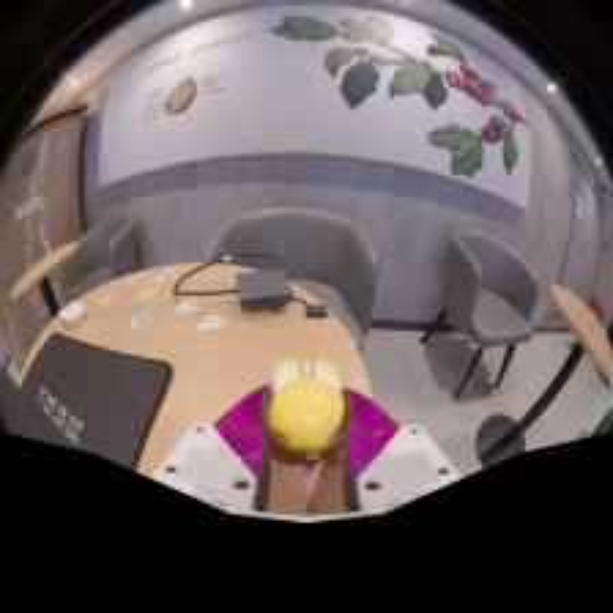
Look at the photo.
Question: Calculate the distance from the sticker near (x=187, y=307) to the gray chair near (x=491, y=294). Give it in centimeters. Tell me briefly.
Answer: About 161.7 centimeters.

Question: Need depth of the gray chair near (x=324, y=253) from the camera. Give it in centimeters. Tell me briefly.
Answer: The gray chair near (x=324, y=253) sits about 104.8 centimeters away.

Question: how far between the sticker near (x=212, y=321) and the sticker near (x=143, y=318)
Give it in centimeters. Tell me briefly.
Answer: Estimated: 11.2 centimeters.

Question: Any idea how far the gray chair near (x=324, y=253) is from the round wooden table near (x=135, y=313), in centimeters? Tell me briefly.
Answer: Just about 86.1 centimeters.

